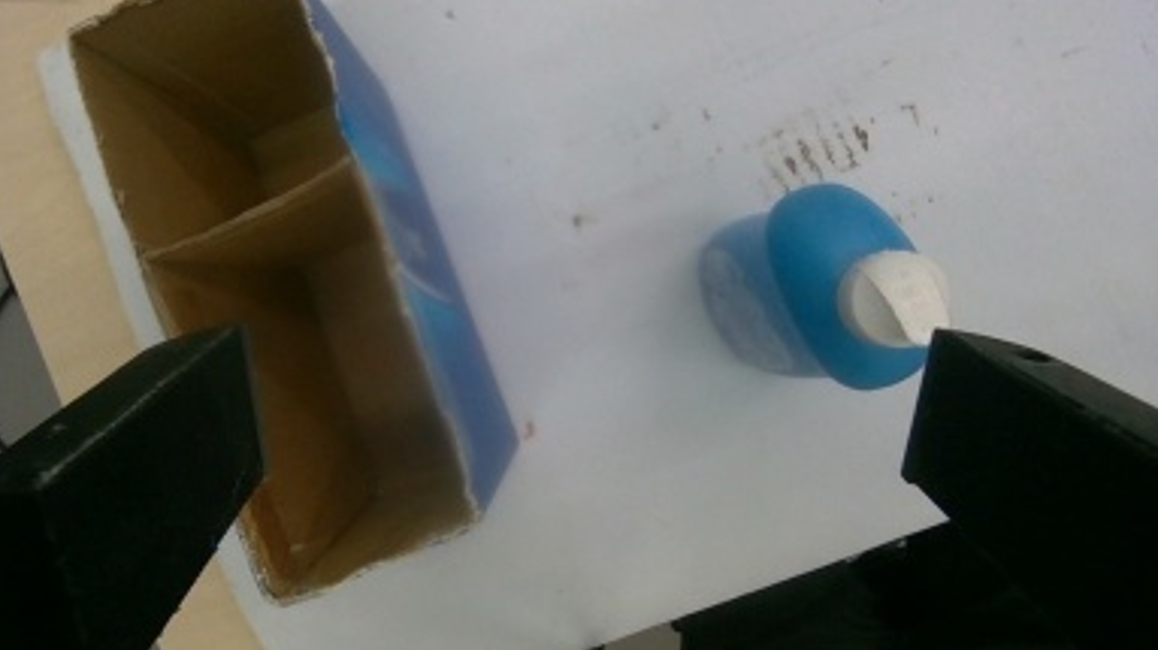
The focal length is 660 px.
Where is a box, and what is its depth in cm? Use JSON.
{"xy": [222, 104], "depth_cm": 37.1}
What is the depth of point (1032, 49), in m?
0.391
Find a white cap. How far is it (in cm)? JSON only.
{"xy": [893, 294], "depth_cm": 21.3}
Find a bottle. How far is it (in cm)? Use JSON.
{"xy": [826, 294], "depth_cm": 23.7}
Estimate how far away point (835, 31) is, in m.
0.400
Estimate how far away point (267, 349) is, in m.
0.341
